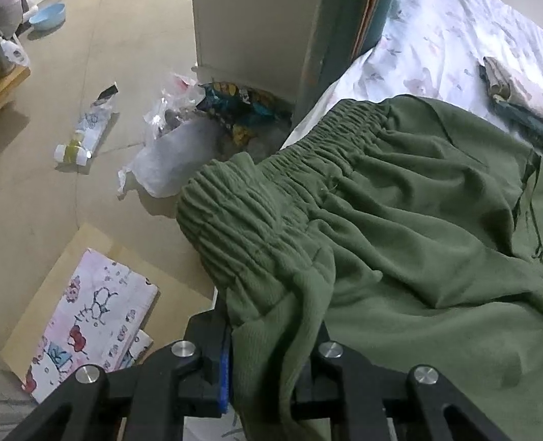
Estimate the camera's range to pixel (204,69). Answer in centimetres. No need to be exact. Approx. 77 cm
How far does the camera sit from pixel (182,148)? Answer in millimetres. Approx. 687 mm
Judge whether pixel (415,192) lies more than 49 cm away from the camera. Nope
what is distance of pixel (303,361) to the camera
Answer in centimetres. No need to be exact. Approx. 8 cm
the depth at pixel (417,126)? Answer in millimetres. Approx. 264 mm
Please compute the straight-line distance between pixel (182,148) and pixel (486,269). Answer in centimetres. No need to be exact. Approx. 64 cm
